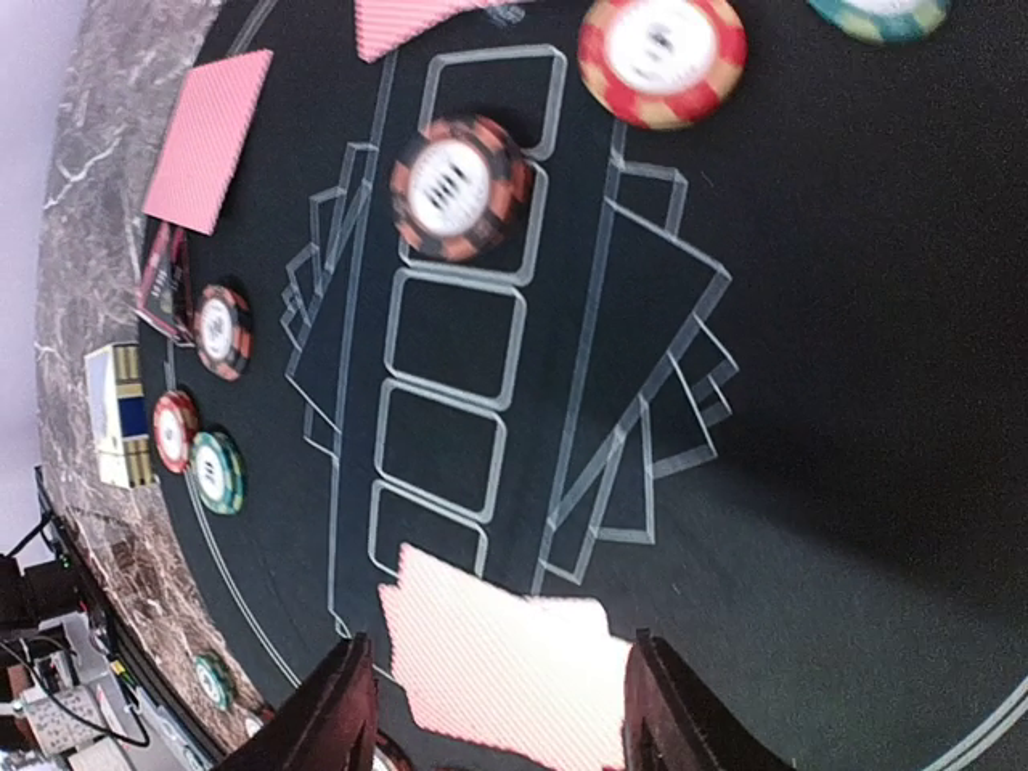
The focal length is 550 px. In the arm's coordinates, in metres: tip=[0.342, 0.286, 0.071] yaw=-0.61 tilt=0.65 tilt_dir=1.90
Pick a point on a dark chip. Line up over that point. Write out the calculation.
Dark chip: pixel (461, 187)
Going straight down, the gripper lands at: (610, 563)
Gap right in the image ≈ -0.038 m
Gap up in the image ≈ 0.102 m
Image right, in the arm's axes = (cos(yaw), sin(yaw)) = (cos(-0.61), sin(-0.61)) = (0.820, -0.573)
Image up, in the arm's axes = (-sin(yaw), cos(yaw)) = (0.573, 0.820)
Move = gap right · image right + gap up · image up = -0.038 · (0.820, -0.573) + 0.102 · (0.573, 0.820) = (0.027, 0.105) m
Target = tip + move = (0.342, 0.286) + (0.027, 0.105) = (0.369, 0.391) m
Distance to move = √(0.027² + 0.105²) = 0.108 m
Already lined up (within 0.02 m)? 0.108 ≥ 0.02, so no
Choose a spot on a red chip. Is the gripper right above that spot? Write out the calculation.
Red chip: pixel (662, 58)
Going straight down, the gripper lands at: (610, 563)
Gap right in the image ≈ 0.019 m
Gap up in the image ≈ 0.127 m
Image right, in the arm's axes = (cos(yaw), sin(yaw)) = (cos(-0.61), sin(-0.61)) = (0.820, -0.573)
Image up, in the arm's axes = (-sin(yaw), cos(yaw)) = (0.573, 0.820)
Move = gap right · image right + gap up · image up = 0.019 · (0.820, -0.573) + 0.127 · (0.573, 0.820) = (0.088, 0.093) m
Target = tip + move = (0.342, 0.286) + (0.088, 0.093) = (0.430, 0.379) m
Distance to move = √(0.088² + 0.093²) = 0.128 m
Lined up (within 0.02 m)? 0.128 ≥ 0.02, so no
